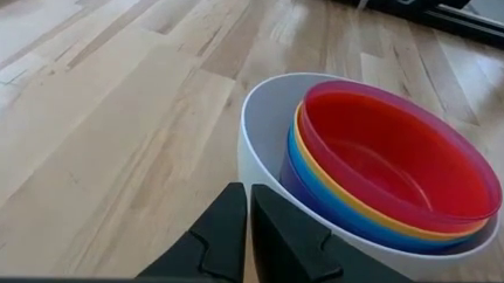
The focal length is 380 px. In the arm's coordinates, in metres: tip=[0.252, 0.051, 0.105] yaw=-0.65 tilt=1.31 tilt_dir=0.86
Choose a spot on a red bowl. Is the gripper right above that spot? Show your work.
Red bowl: at (395, 156)
Where the gripper would land: below the picture
Error right in the picture ≈ 0.134 m
Error up in the picture ≈ 0.137 m
Picture right, in the arm's axes = (cos(yaw), sin(yaw)) = (cos(-0.65), sin(-0.65)) = (0.796, -0.605)
Picture up, in the arm's axes = (-sin(yaw), cos(yaw)) = (0.605, 0.796)
Move = error right · picture right + error up · picture up = 0.134 · (0.796, -0.605) + 0.137 · (0.605, 0.796) = (0.190, 0.028) m
Target = tip + move = (0.252, 0.051) + (0.190, 0.028) = (0.442, 0.079) m
Distance to move = √(0.190² + 0.028²) = 0.192 m
Lined up (within 0.02 m)? 0.192 ≥ 0.02, so no
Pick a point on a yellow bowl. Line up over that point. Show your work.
Yellow bowl: at (388, 221)
Where the gripper would land: below the picture
Error right in the picture ≈ 0.083 m
Error up in the picture ≈ 0.048 m
Picture right, in the arm's axes = (cos(yaw), sin(yaw)) = (cos(-0.65), sin(-0.65)) = (0.796, -0.605)
Picture up, in the arm's axes = (-sin(yaw), cos(yaw)) = (0.605, 0.796)
Move = error right · picture right + error up · picture up = 0.083 · (0.796, -0.605) + 0.048 · (0.605, 0.796) = (0.095, -0.012) m
Target = tip + move = (0.252, 0.051) + (0.095, -0.012) = (0.347, 0.039) m
Distance to move = √(0.095² + (-0.012)²) = 0.096 m
Lined up before the move (within 0.02 m)? 0.096 ≥ 0.02, so no
